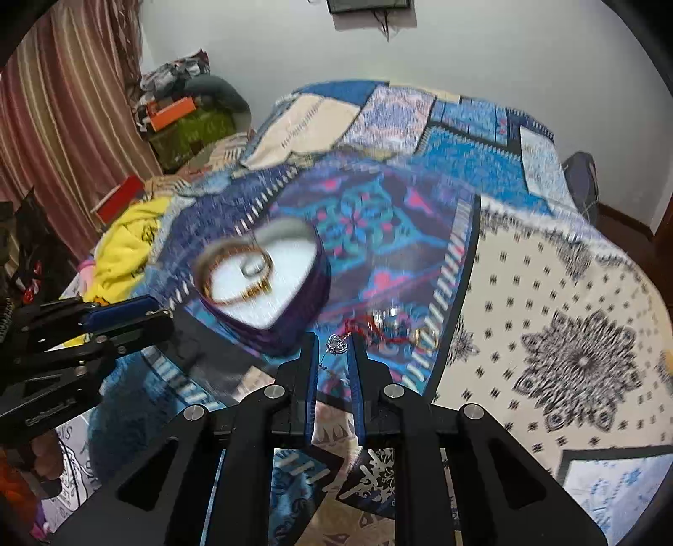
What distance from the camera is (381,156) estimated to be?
1.099 feet

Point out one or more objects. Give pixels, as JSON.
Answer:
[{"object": "small silver pendant", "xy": [336, 343]}, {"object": "red cord", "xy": [374, 331]}]

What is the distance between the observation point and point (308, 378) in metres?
0.09

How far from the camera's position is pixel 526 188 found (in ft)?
1.15

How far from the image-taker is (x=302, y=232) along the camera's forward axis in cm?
19.8

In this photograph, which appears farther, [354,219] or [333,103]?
[333,103]

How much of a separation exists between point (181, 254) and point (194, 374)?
0.15 m

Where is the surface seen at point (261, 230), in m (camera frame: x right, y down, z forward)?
(-0.057, -0.040, 0.215)

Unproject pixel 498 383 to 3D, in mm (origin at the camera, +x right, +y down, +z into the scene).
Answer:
(114, 71, 135)

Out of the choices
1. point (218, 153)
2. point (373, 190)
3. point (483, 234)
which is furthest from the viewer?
point (218, 153)

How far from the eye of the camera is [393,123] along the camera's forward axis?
1.648ft

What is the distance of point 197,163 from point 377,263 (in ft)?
3.67

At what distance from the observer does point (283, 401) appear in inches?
2.93

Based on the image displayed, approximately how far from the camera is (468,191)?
241 millimetres

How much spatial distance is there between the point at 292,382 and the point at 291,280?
0.299ft

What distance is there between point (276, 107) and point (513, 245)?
0.65m

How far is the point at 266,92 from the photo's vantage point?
1297 millimetres

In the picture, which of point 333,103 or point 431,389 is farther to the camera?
point 333,103
